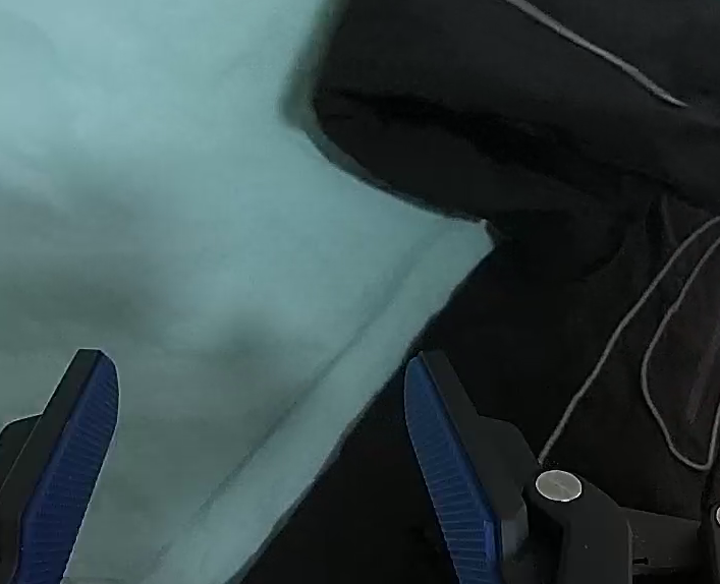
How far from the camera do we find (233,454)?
23.9 cm

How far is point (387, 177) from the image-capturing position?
0.276m

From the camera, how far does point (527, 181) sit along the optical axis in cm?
28.0

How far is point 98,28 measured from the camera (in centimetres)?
23.9

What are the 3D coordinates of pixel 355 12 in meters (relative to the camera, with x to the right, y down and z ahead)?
(0.000, -0.118, 0.247)

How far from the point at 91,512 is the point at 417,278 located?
174 mm

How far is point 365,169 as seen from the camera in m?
0.287

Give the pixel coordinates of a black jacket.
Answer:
(536, 73)

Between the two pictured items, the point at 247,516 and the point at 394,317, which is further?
the point at 394,317

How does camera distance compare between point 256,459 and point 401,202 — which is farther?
point 401,202

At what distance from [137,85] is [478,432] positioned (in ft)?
0.705

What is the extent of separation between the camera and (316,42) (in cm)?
28.8

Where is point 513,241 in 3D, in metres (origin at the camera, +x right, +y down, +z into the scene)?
(0.076, -0.023, 0.301)

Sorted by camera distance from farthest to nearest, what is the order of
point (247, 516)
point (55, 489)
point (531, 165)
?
1. point (531, 165)
2. point (247, 516)
3. point (55, 489)

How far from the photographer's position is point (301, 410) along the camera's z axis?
0.255 m

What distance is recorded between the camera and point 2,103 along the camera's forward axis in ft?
0.707

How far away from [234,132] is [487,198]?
118mm

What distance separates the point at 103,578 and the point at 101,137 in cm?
17.6
